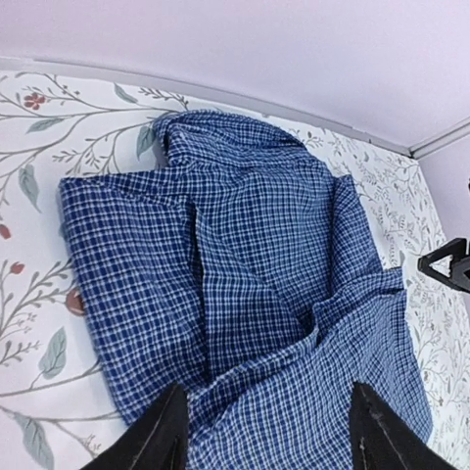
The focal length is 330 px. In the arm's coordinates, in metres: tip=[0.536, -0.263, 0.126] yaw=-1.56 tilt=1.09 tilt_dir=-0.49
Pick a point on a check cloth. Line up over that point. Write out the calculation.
Check cloth: pixel (233, 281)
Spot straight below the gripper: (137, 383)
Offset right in the picture ≈ 0.060 m
Offset up in the picture ≈ 0.074 m
Picture right, in the arm's axes = (cos(yaw), sin(yaw)) = (cos(-1.56), sin(-1.56)) = (0.011, -1.000)
Picture up, in the arm's axes = (-sin(yaw), cos(yaw)) = (1.000, 0.011)
Move = offset right * picture right + offset up * picture up = 0.060 * (0.011, -1.000) + 0.074 * (1.000, 0.011) = (0.075, -0.059) m
New position = tip + move = (0.536, -0.263) + (0.075, -0.059) = (0.611, -0.322) m
Distance to move = sqrt(0.075^2 + (-0.059)^2) = 0.095 m
Lined up to begin with (within 0.02 m)? 0.095 >= 0.02, so no
